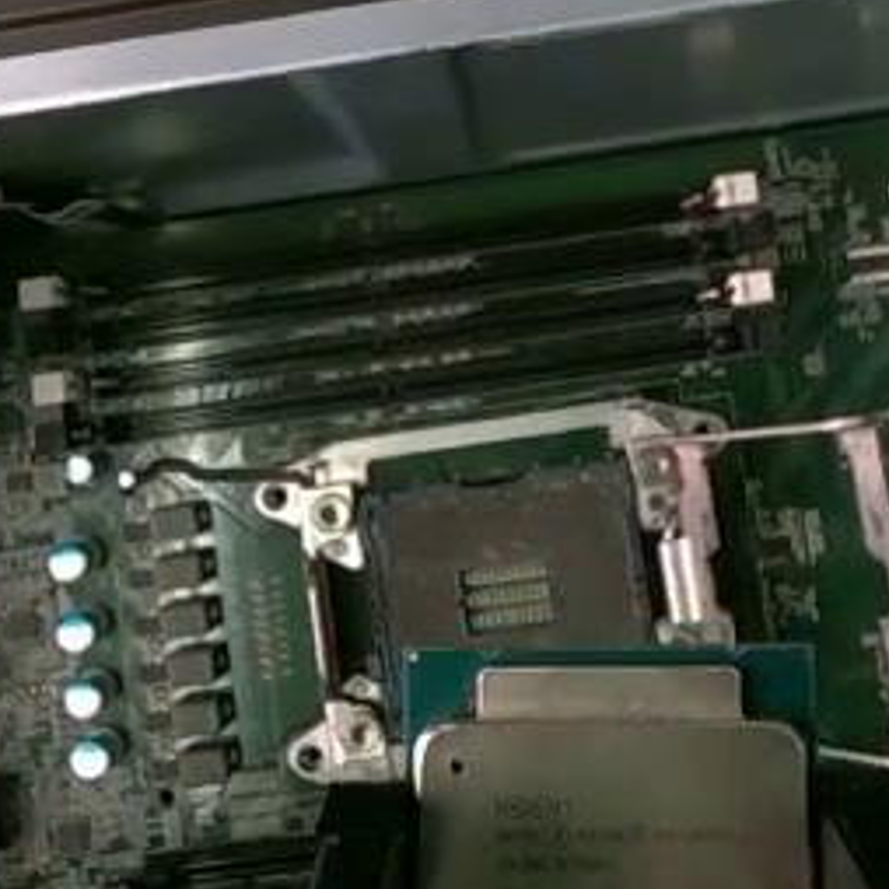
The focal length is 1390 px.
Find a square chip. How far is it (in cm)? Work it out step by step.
Position in the image: (505, 565)
Edge pixels: (368, 577), (640, 552)
Span in the image = √((640 − 368)² + (577 − 552)²) = 273 px
Actual span ≈ 5.8 cm
Depth = focal length × actual span ÷ span in the image = 1390 × 5.8 ÷ 273 = 29.5 cm
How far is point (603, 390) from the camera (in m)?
0.300
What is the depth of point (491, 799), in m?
0.142
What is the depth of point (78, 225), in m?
0.302
